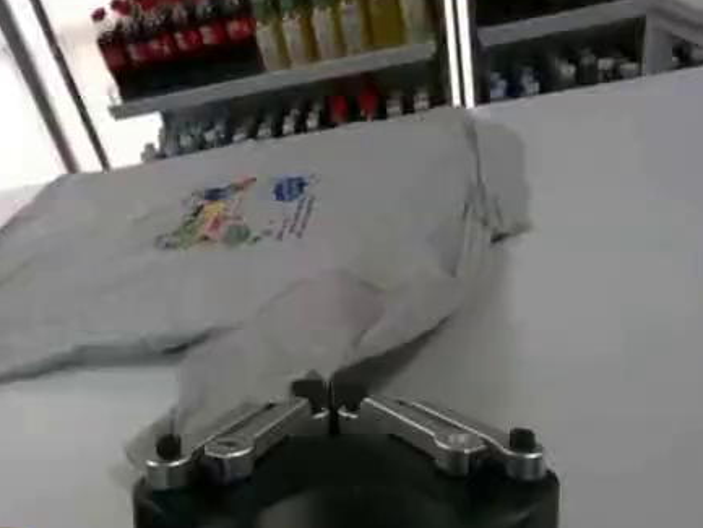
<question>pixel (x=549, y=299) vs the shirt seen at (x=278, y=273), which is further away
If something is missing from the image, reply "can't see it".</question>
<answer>shirt seen at (x=278, y=273)</answer>
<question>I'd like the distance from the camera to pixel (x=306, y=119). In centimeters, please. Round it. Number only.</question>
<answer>151</answer>
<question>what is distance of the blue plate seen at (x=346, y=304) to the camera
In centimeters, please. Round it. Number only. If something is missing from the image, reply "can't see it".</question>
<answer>can't see it</answer>
